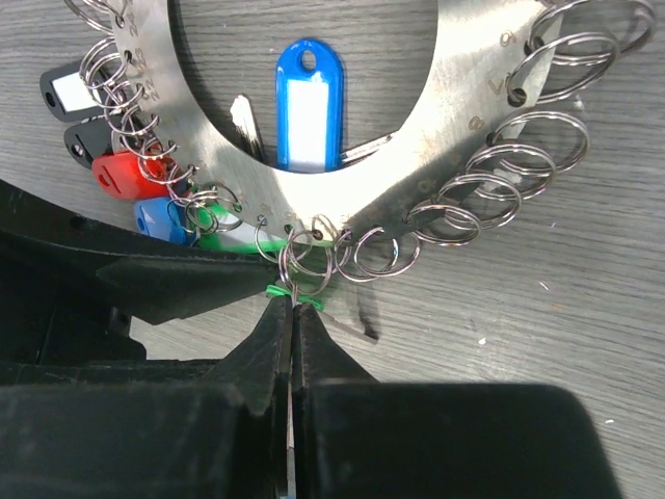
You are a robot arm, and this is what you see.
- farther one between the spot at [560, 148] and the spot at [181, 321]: The spot at [181, 321].
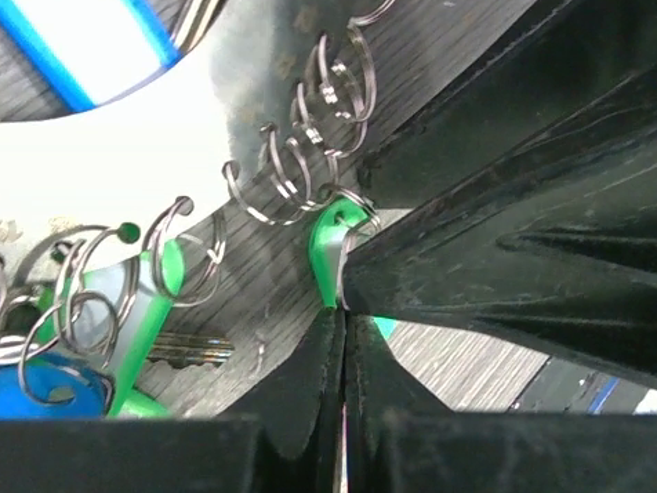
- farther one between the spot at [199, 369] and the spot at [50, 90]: The spot at [199, 369].
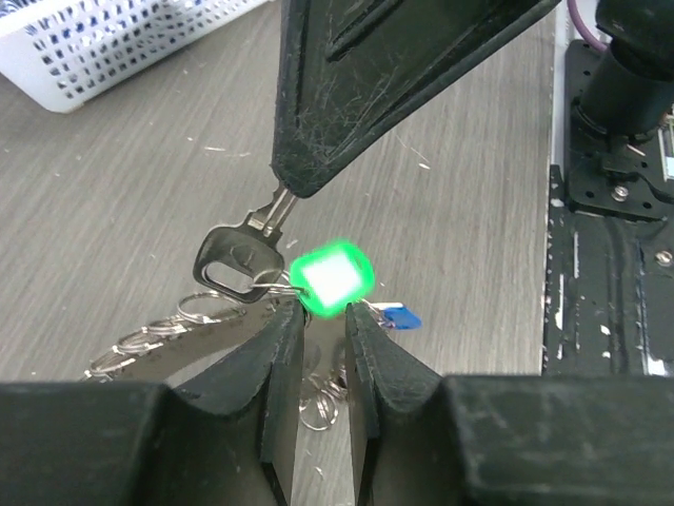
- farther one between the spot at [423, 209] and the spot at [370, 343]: The spot at [423, 209].
